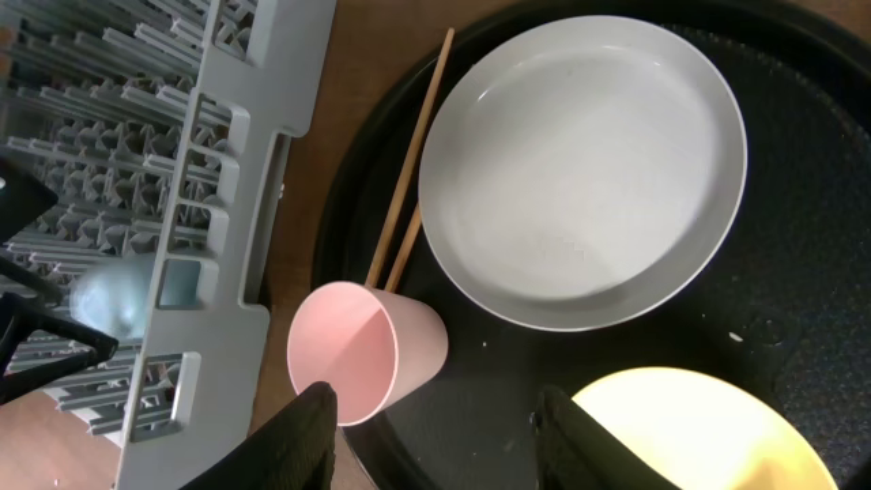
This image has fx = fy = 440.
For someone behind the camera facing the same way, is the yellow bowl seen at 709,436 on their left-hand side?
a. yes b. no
b
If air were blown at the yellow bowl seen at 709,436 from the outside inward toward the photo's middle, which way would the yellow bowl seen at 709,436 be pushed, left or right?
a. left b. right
a
